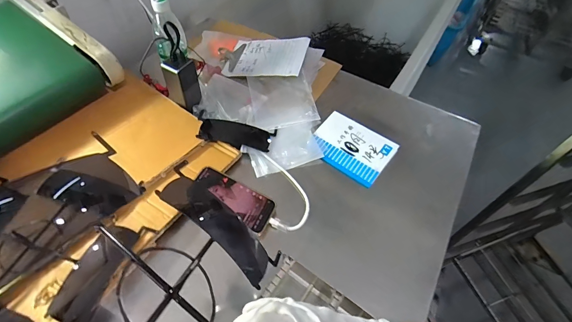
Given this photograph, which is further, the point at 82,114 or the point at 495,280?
the point at 495,280

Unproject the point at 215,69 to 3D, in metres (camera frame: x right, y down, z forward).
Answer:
(-0.183, -0.238, 0.827)

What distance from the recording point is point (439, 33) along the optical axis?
3.912ft

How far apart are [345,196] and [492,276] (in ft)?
2.277

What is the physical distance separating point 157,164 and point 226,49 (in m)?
0.388

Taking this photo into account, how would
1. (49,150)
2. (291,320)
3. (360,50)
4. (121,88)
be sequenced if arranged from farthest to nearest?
(360,50) → (121,88) → (49,150) → (291,320)

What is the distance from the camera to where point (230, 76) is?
78.7 centimetres

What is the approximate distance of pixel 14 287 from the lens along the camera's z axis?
48.3cm

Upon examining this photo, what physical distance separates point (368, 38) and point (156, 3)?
1753 millimetres

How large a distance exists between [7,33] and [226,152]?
0.508 m

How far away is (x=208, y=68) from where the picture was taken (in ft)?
2.720

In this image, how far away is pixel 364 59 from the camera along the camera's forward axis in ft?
5.986

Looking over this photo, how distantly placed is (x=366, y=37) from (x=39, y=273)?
2.089 m

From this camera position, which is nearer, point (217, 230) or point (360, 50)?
point (217, 230)

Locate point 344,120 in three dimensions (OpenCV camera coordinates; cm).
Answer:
(13.5, -9.5, 73.7)

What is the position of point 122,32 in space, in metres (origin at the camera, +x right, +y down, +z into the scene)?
(-0.500, -0.391, 0.973)

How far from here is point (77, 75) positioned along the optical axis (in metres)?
0.672

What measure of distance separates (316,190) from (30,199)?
0.521 metres

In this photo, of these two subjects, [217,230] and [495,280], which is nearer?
[217,230]

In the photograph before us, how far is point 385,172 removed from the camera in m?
0.658

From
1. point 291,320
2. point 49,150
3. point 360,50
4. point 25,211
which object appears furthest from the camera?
point 360,50

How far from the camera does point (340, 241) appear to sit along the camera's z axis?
0.603 metres

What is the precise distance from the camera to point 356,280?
1.911ft
